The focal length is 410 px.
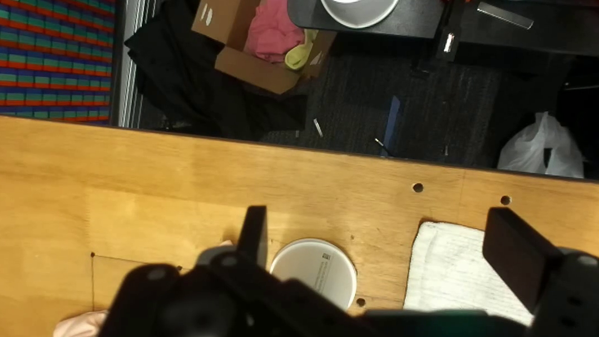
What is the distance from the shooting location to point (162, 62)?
1.23m

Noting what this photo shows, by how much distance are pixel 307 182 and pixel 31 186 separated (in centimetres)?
31.5

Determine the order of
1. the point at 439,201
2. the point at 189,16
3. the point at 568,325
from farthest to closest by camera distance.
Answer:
the point at 189,16 → the point at 439,201 → the point at 568,325

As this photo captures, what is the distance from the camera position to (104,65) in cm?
117.9

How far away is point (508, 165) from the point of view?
3.708ft

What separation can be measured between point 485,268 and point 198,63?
1.04m

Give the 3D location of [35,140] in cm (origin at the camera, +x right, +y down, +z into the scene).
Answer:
(-29.2, -3.1, 45.4)

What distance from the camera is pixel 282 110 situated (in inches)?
50.45

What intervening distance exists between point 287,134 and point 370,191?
0.96 m

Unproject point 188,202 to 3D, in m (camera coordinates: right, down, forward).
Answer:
(-0.118, 0.036, 0.437)

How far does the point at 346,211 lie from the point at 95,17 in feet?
3.35

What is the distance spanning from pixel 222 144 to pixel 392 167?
6.83 inches

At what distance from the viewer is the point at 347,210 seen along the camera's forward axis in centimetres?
41.2

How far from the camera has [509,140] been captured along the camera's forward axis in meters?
1.21

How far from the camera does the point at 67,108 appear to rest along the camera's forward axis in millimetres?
1061

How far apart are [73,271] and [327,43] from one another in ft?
2.73

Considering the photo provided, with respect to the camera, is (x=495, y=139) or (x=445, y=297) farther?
(x=495, y=139)

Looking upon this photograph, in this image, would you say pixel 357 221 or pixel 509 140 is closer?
pixel 357 221

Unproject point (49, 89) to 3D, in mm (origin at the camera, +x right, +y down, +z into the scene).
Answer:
(-603, -192, 989)

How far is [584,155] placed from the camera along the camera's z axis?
1.02 metres

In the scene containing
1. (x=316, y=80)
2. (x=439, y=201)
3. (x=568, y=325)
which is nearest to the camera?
(x=568, y=325)

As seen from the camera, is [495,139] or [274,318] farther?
[495,139]

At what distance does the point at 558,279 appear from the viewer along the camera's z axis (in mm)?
99
